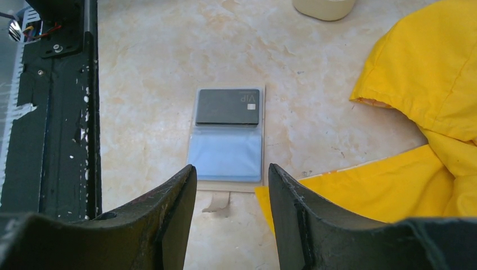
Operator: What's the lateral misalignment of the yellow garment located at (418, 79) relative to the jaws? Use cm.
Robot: right by 22.0 centimeters
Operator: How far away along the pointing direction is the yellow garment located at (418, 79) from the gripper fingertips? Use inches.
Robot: 6.2 inches
